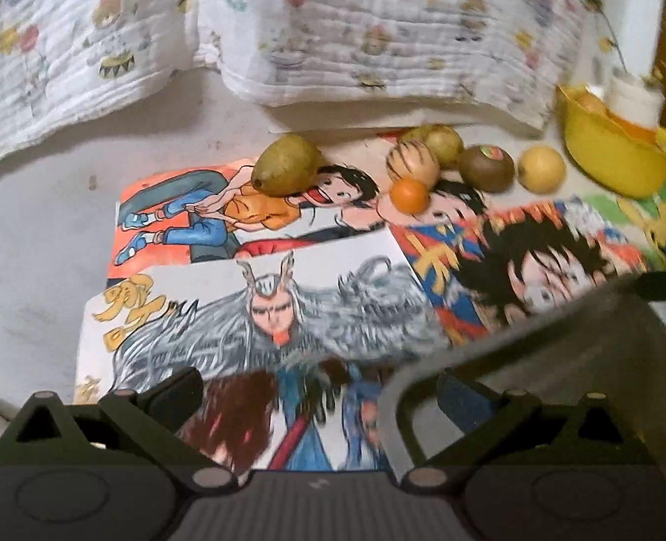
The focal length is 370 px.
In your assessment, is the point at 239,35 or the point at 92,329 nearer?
the point at 92,329

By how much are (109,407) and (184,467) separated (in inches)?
1.47

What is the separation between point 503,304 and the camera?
26.0cm

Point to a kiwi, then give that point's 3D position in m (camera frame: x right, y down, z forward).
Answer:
(486, 167), at (0.156, -0.105, 0.340)

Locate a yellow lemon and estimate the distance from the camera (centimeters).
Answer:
(541, 169), 34.7 centimeters

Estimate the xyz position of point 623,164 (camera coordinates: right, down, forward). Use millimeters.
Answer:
(366, -135, 340)

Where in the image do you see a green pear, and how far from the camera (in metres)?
(285, 164), 0.325 metres

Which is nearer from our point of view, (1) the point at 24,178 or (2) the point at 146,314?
(2) the point at 146,314

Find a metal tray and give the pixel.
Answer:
[540, 325]

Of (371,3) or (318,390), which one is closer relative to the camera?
(318,390)

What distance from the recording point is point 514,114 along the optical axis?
0.406 metres

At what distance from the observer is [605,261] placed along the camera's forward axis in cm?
29.6

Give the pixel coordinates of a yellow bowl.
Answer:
(614, 156)

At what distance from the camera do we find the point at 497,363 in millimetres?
218

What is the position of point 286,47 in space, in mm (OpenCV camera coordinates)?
(-36, -180, 256)

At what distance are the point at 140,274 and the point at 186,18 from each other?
232 mm

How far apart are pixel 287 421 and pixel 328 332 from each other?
0.227 ft

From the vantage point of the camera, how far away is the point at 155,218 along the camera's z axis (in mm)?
315

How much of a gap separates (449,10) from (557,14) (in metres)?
0.160

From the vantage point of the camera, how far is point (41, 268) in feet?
1.238

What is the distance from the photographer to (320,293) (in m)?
0.264

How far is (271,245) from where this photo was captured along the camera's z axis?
0.991ft

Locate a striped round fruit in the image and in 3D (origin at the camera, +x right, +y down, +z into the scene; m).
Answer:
(412,162), at (0.075, -0.102, 0.332)
